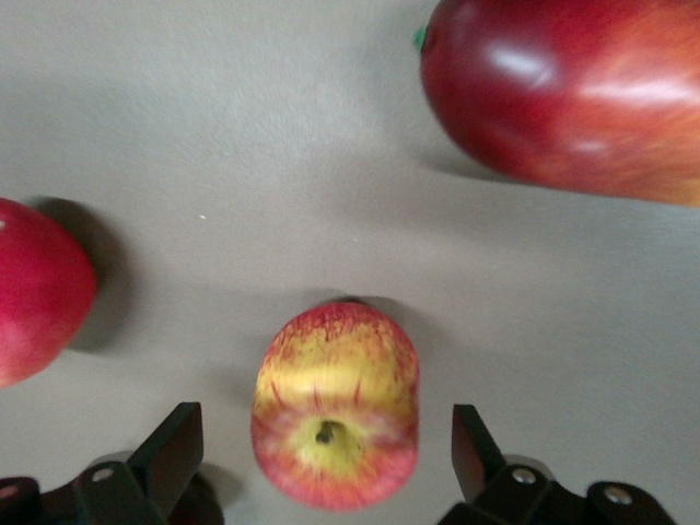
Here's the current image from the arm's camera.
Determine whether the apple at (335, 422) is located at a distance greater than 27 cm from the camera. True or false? False
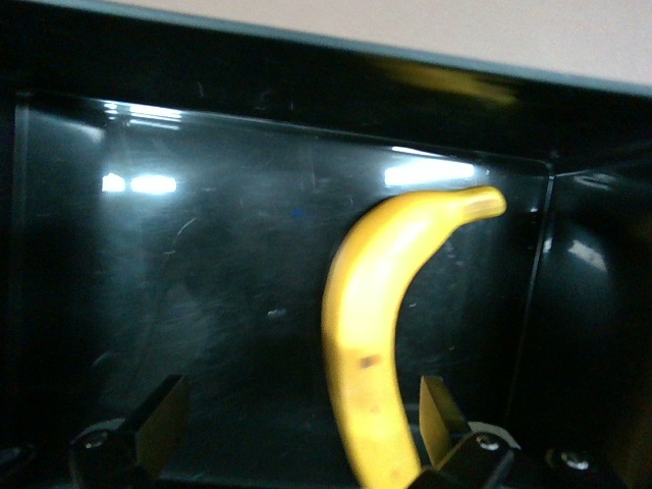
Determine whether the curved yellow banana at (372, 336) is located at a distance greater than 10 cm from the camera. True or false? True
